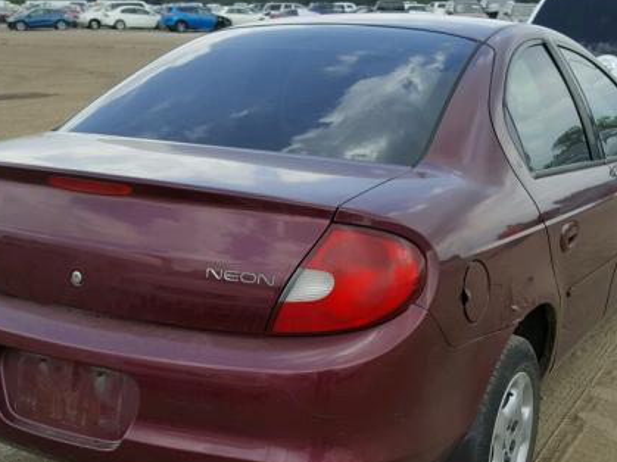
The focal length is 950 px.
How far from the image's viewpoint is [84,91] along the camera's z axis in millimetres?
17896

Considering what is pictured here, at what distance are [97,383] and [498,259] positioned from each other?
119cm

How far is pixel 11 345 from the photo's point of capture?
103 inches

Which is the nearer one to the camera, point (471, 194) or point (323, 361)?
point (323, 361)

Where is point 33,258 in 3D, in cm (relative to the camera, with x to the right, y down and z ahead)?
(-76, 8, 263)

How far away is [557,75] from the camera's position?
3837 mm

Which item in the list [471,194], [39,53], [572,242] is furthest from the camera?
[39,53]

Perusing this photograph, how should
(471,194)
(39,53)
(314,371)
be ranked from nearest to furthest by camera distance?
(314,371)
(471,194)
(39,53)

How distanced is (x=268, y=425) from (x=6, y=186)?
3.48 feet

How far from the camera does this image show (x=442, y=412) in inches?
101

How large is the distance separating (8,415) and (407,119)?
4.96 ft

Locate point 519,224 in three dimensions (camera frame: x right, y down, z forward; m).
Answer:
(0.65, -0.02, 2.95)

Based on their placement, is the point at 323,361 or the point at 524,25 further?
the point at 524,25

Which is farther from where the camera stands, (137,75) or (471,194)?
(137,75)

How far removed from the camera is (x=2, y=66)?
972 inches

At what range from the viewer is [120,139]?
321 cm

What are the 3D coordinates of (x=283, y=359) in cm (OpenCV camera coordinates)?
(-6, 32, 236)

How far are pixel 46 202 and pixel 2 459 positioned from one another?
4.59 ft

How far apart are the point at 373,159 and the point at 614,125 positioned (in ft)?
6.04

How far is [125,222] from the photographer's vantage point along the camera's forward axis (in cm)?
253

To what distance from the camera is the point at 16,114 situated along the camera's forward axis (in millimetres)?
14412

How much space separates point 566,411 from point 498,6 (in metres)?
58.6

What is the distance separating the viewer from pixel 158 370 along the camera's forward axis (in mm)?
2414
